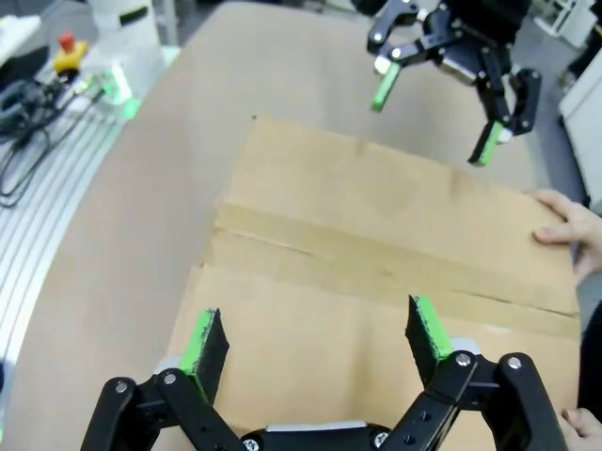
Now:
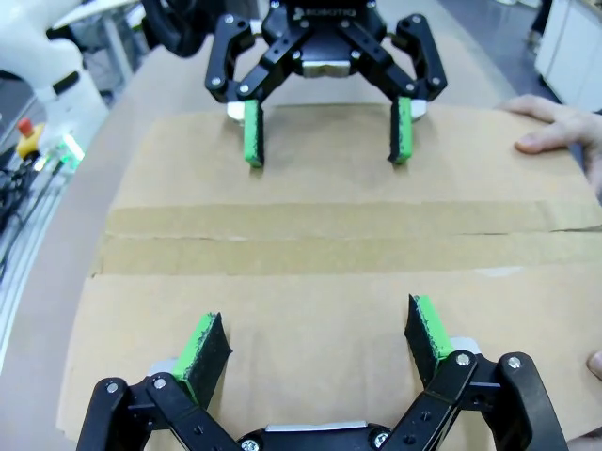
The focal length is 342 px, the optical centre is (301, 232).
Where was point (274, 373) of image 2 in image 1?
[344, 365]
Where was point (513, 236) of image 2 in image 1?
[512, 302]
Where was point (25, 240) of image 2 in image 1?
[50, 161]
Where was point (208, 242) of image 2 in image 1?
[300, 250]
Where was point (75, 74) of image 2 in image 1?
[144, 10]
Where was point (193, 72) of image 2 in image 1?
[262, 43]
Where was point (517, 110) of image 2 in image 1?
[543, 201]
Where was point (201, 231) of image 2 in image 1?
[295, 239]
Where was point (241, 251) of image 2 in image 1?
[327, 265]
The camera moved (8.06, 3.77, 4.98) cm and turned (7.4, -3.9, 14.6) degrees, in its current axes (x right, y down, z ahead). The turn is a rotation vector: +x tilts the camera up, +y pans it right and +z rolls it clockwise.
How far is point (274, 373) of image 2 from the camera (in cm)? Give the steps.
Match in image 1: (344, 365)
Lens distortion: too large to triangulate
Depth: about 15.0 cm
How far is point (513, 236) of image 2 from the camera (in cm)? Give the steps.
Match in image 1: (512, 302)
Lens distortion: too large to triangulate
Depth: about 17.4 cm
